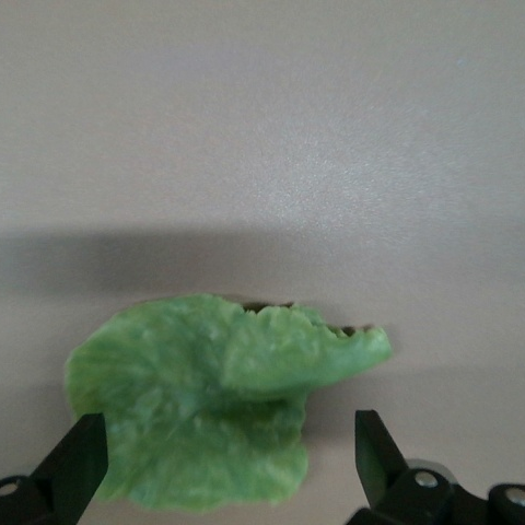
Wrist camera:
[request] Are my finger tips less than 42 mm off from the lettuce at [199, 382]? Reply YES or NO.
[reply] YES
